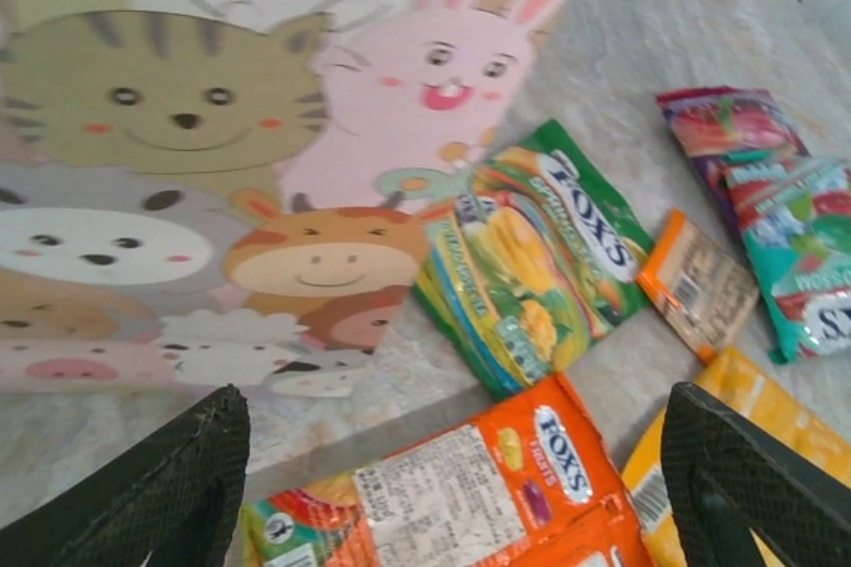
Input: Can you tell me whether the green packet at pixel 526,281 or the yellow packet at pixel 732,379 is farther from the gripper's fingertips?
Output: The yellow packet
Input: Which way, left or right, should the green packet at pixel 526,281 be dragged across the image to reach the orange packet at pixel 703,291?
Output: Right
Input: Starting at the yellow packet at pixel 732,379 in the picture, would you move down or up to reach the orange packet at pixel 703,291?
Output: Up
